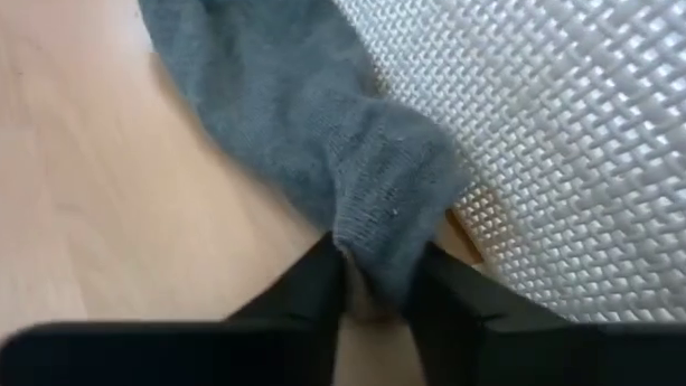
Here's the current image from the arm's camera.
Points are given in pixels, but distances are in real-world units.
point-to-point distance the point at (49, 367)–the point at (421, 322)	7.1cm
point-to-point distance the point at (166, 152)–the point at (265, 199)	3.4cm
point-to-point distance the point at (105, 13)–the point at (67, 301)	10.3cm
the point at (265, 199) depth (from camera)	11.3cm
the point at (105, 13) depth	13.1cm
